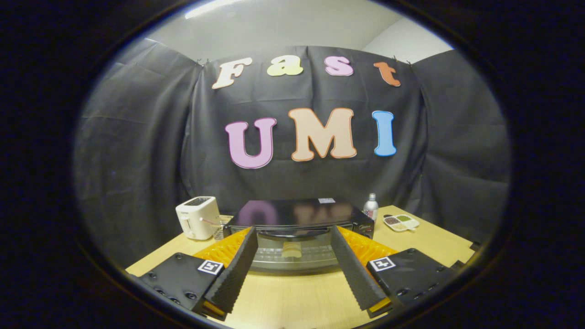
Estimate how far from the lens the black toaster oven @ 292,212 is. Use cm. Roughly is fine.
37
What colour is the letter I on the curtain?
The letter I is blue.
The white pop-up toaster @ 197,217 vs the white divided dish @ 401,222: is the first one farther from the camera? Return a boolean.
false
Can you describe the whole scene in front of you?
I see a light wooden table with a white appliance on the left, a dark oven-like appliance in the middle, and a bottle and a divided dish on the right. Behind the table hang dark curtains with big colourful letters on them. My two gripper fingers reach in from the bottom of the view.
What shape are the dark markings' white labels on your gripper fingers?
Square
